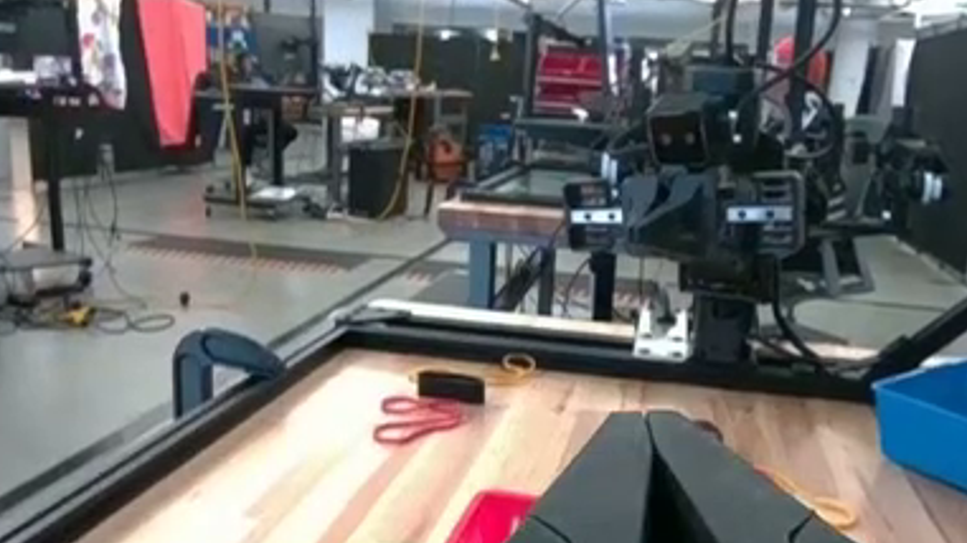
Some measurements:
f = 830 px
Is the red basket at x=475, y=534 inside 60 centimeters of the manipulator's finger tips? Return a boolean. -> true
